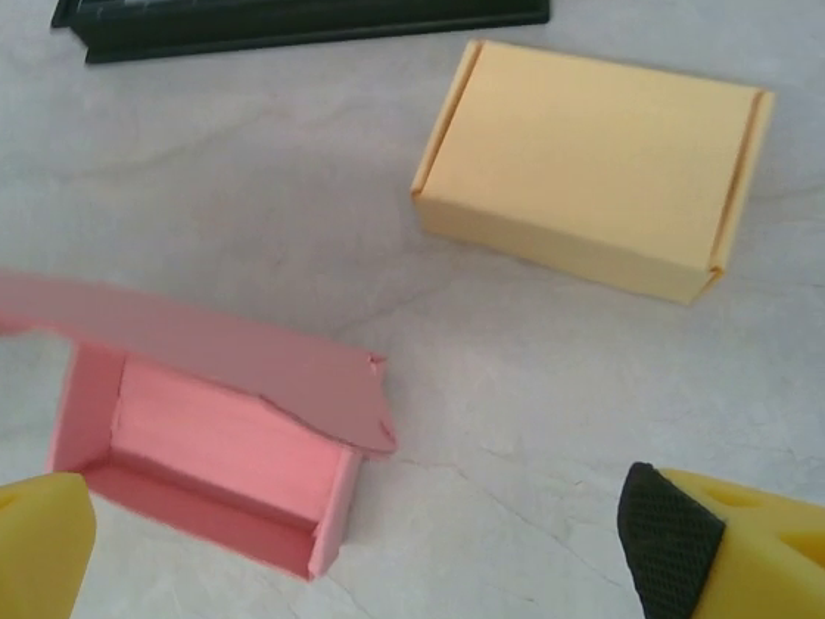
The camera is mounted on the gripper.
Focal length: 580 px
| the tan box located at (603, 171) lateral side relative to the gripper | Right. |
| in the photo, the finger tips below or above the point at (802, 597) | Above. |
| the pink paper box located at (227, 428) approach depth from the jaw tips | 18 centimeters. |
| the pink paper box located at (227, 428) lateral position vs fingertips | 7 centimeters left. |
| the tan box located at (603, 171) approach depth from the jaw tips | 21 centimeters. |
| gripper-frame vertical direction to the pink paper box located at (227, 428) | Down. |
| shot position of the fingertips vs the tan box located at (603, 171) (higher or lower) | Lower. |
